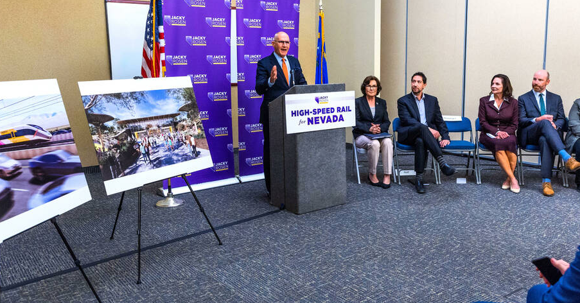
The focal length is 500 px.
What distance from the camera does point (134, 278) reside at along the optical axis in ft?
11.1

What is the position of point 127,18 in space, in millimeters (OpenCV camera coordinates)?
(-2114, -1728, 6614)

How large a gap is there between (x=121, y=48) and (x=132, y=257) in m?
3.68

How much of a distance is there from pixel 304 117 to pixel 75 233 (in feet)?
7.23

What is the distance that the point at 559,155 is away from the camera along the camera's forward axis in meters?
5.42

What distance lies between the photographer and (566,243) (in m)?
3.84

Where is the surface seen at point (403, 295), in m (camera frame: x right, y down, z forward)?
(0.69, 0.87, 3.02)

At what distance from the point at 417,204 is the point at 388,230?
903 mm

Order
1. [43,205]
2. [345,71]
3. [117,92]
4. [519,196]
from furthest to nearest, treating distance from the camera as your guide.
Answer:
[345,71] → [519,196] → [117,92] → [43,205]

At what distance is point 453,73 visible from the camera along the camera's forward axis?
7.36 m

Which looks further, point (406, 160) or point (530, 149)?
point (406, 160)

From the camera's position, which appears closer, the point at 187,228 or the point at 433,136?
the point at 187,228

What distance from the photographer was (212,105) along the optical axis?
5784 mm

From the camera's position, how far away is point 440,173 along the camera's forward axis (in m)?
6.31

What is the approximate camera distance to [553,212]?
4.63 meters

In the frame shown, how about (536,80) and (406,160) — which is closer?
(536,80)

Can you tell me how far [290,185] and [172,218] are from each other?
1122mm

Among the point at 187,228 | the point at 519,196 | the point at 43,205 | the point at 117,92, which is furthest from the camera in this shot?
the point at 519,196

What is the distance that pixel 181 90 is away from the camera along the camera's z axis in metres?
3.89

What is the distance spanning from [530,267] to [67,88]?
5510 millimetres

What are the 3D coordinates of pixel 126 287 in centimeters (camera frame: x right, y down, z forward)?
(-104, 86, 324)

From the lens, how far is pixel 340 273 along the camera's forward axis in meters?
3.36

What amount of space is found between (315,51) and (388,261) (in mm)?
5656
